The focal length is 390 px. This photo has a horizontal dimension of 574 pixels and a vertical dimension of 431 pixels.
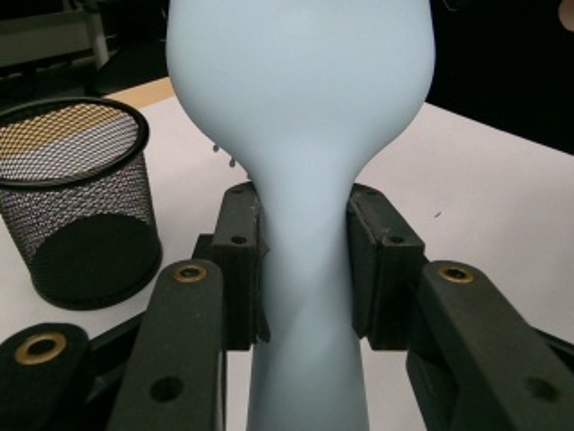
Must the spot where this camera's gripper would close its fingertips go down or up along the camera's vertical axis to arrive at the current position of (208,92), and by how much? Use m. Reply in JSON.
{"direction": "up", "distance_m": 0.032}

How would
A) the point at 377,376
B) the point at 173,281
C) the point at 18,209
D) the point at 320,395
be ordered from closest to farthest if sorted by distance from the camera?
the point at 173,281
the point at 320,395
the point at 18,209
the point at 377,376

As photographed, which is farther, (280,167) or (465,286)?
(280,167)

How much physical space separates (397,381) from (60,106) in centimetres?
25.2

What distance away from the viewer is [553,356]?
0.055m

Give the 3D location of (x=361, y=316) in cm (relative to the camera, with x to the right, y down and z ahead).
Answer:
(1.7, 2.4, 9.2)

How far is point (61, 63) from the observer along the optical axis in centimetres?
195.4

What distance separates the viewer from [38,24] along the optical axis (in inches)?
55.16

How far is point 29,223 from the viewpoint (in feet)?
0.604

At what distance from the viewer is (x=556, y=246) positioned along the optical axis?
0.319m

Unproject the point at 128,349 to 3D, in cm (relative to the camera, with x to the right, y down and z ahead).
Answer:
(-2.8, 2.4, 6.8)

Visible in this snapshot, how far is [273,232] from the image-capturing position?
0.099 m

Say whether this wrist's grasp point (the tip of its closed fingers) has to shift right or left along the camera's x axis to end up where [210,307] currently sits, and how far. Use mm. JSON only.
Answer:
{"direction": "left", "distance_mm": 19}

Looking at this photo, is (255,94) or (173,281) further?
(255,94)

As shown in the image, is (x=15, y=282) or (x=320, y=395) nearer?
(x=320, y=395)

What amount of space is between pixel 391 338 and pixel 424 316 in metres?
0.014

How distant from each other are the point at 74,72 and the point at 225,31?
2.235 m

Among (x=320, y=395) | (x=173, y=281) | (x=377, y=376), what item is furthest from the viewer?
(x=377, y=376)

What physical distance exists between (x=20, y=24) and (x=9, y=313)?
157.0cm

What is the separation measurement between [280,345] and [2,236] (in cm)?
27.0

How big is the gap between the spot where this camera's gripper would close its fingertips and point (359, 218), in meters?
0.021

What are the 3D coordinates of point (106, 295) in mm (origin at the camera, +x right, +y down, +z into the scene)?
(-110, 48, 232)

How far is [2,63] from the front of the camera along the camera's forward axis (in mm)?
1380

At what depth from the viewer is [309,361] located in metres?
0.092

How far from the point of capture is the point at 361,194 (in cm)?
10.6

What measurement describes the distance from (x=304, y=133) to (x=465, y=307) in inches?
2.13

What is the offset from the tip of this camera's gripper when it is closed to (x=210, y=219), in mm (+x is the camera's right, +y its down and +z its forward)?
(-66, 1, 193)
